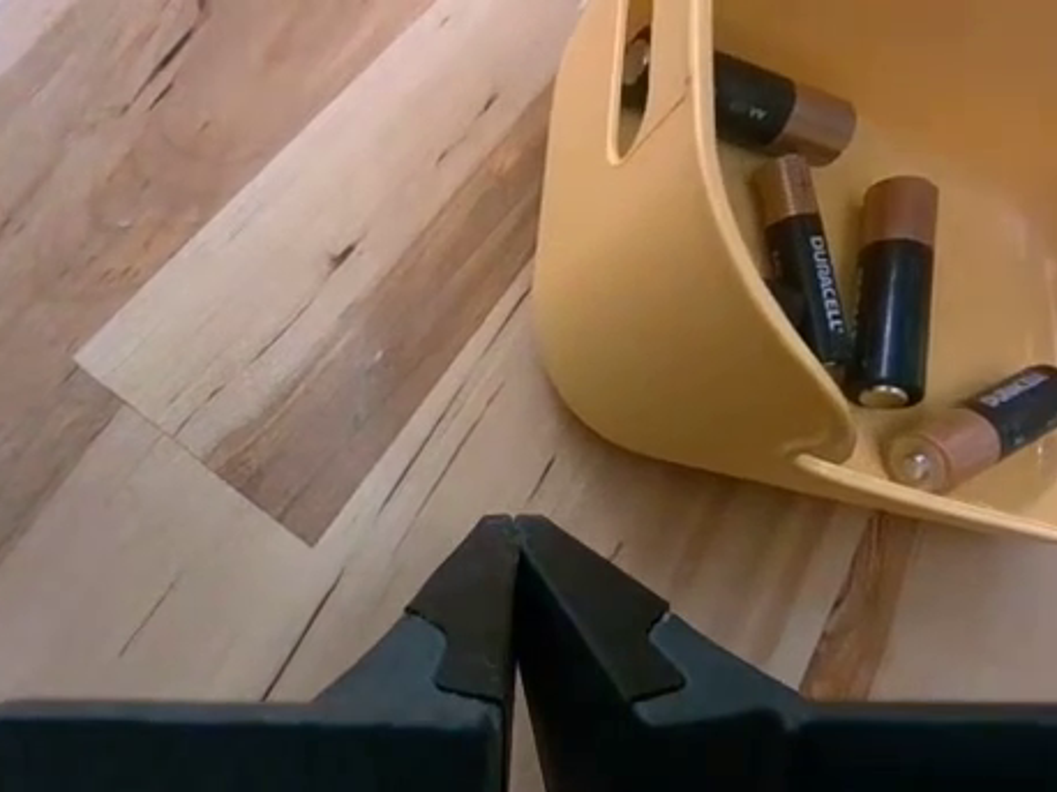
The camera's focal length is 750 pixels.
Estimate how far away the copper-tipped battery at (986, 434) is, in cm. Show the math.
True size ≈ 1.3 cm
Edges: (969, 400), (1000, 460)
Apparent size = sqrt((1000 - 969)^2 + (460 - 400)^2) = 68 px
Distance = focal length * true size / apparent size = 750 * 1.3 / 68 = 14.3 cm
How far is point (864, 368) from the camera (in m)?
0.144
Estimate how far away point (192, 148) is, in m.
0.119
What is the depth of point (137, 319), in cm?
11.1
